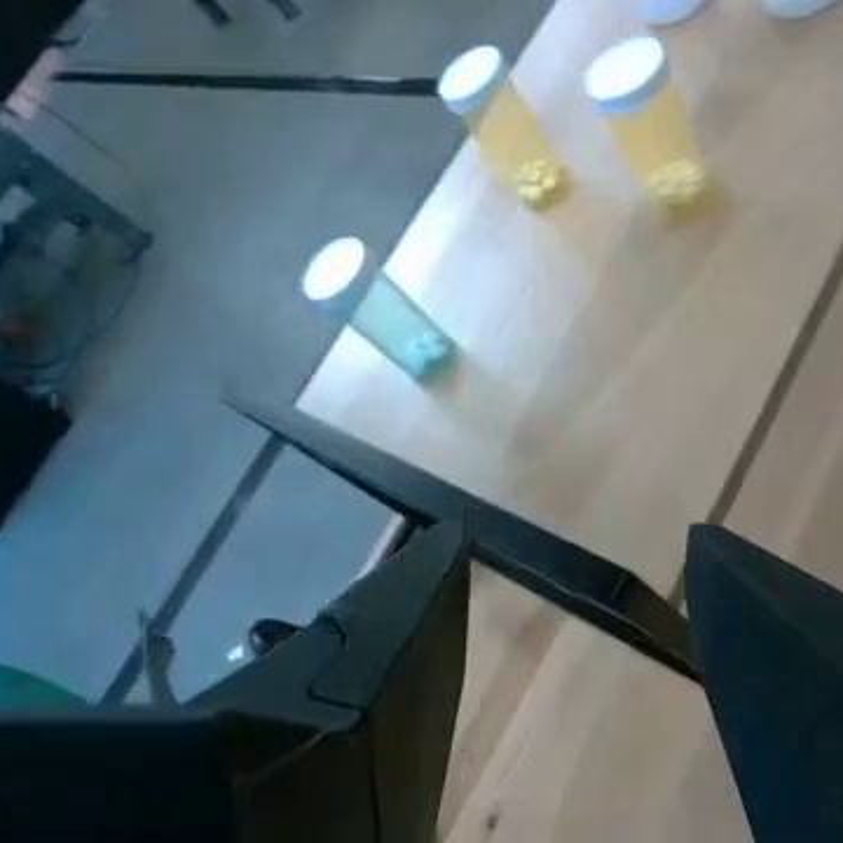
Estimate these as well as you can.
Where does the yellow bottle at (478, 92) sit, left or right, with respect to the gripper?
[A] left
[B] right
A
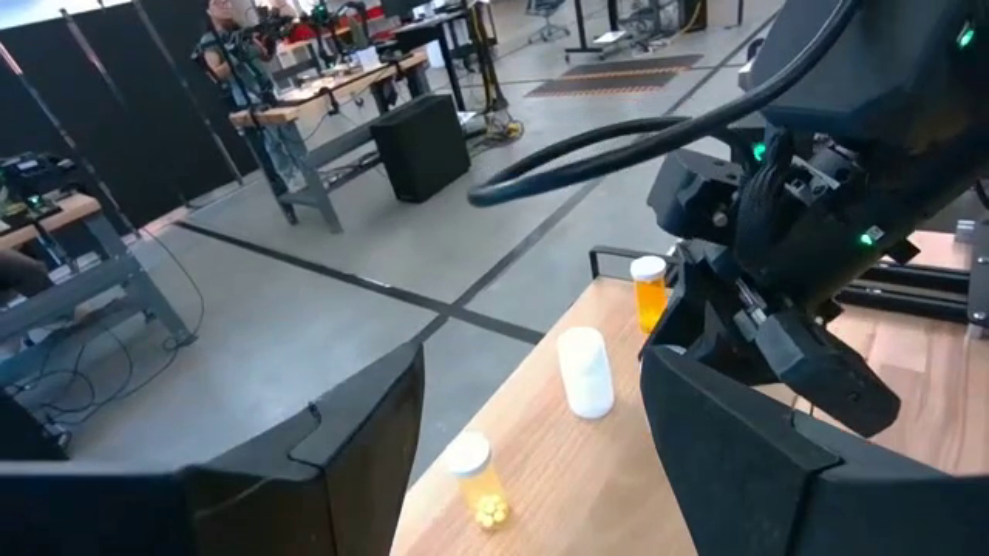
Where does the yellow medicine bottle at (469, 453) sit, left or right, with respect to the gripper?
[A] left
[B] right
A
